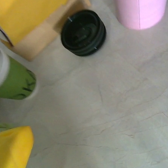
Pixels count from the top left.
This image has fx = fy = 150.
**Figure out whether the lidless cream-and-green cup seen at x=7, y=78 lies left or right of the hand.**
Left

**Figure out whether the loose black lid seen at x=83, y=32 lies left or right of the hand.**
Left

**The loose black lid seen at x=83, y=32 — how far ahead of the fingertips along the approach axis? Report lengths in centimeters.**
24.7 centimetres

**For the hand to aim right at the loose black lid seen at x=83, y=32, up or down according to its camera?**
Up

